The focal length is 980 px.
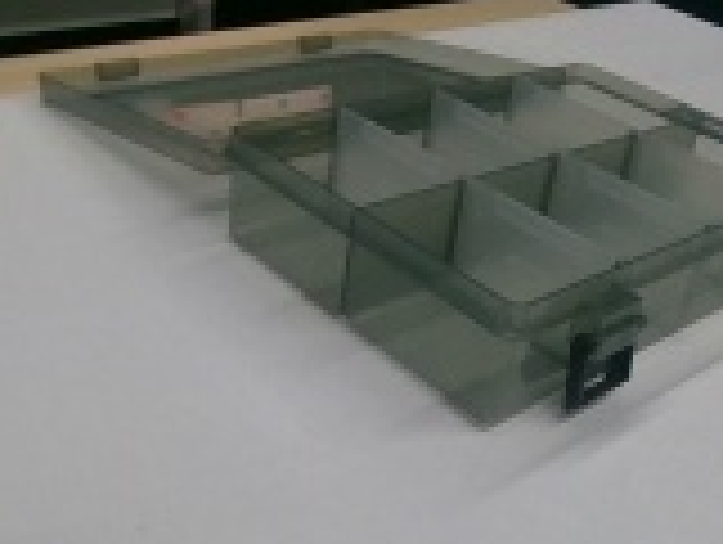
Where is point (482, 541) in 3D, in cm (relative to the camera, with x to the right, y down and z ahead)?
(3.0, 6.6, 23.6)

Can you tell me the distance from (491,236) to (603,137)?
105mm

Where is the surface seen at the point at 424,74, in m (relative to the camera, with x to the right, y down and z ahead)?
(0.032, -0.101, 0.507)

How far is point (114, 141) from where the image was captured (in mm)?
402

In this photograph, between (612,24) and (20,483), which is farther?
(612,24)

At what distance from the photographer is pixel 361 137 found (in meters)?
0.351

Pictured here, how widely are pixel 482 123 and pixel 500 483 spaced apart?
0.163 m

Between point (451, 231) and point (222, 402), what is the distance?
100 millimetres

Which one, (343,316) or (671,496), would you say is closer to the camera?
(671,496)

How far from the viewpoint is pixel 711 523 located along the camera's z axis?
0.828ft

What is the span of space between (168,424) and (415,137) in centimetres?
18.0

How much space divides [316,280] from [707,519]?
0.457 feet

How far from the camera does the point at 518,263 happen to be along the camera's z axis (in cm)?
31.1

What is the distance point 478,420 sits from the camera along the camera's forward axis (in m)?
0.277

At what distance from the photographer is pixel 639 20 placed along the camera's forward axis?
2.216 ft

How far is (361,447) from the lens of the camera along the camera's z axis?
0.855ft

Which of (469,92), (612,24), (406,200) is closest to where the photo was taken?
(406,200)

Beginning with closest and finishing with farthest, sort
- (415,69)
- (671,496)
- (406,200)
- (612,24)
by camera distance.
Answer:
(671,496)
(406,200)
(415,69)
(612,24)

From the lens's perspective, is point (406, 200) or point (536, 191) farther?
point (536, 191)

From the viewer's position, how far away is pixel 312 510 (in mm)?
237

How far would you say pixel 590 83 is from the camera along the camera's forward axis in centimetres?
43.7

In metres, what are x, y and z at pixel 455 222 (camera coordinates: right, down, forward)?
(0.031, -0.016, 0.322)
